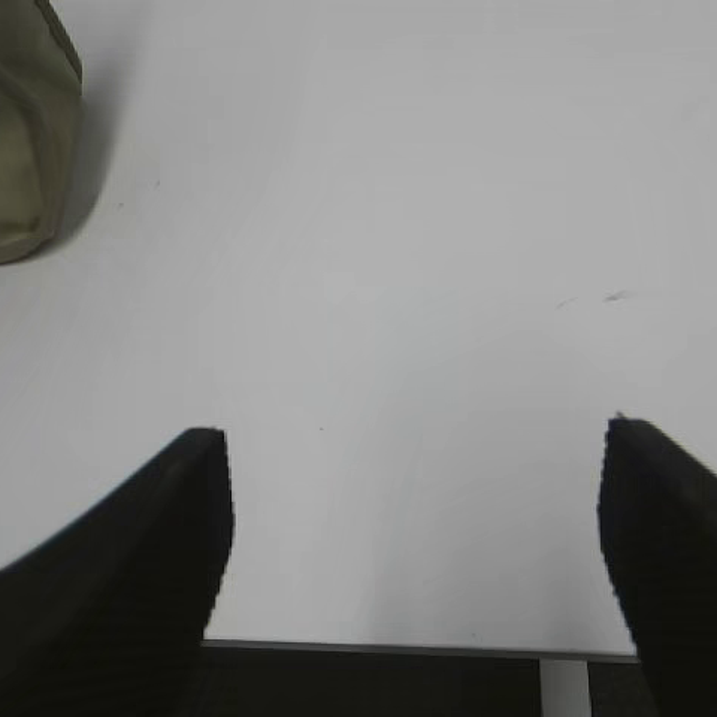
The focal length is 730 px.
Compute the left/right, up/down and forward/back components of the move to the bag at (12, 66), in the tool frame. left by 7.6 in; up by 1.6 in; forward by 11.4 in
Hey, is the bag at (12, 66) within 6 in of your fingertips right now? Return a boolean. false
